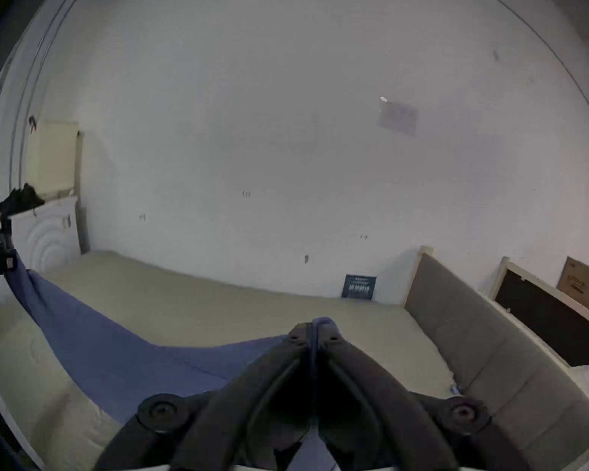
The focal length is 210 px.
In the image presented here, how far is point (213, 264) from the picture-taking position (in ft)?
3.646

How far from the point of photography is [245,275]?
1121mm

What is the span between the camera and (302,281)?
1.119 meters

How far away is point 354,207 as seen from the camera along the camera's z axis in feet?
3.287

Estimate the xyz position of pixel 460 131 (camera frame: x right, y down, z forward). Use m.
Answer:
(0.897, -0.578, 0.848)

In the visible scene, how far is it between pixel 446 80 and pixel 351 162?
774mm

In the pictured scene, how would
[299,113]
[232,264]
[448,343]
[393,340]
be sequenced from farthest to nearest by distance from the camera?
[232,264] > [299,113] > [393,340] > [448,343]

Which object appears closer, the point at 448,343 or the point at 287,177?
the point at 448,343

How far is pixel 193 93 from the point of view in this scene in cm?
86.8

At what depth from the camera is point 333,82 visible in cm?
83.5

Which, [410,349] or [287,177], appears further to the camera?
[287,177]

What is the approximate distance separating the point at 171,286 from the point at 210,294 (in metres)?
0.213

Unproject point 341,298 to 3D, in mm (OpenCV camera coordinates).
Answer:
(248, 340, 1100)

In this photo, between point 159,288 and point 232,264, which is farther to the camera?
point 232,264

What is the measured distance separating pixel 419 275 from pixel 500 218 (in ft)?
2.560

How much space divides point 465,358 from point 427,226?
71.9cm

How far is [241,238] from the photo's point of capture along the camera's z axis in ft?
3.500

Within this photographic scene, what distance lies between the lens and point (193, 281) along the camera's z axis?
1050 mm

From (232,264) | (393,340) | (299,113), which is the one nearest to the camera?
(393,340)

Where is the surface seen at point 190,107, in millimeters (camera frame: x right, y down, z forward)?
(-545, -635, 890)

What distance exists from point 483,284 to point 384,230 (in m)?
0.964

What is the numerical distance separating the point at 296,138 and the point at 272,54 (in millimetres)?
465

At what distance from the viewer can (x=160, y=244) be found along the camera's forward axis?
43.18 inches
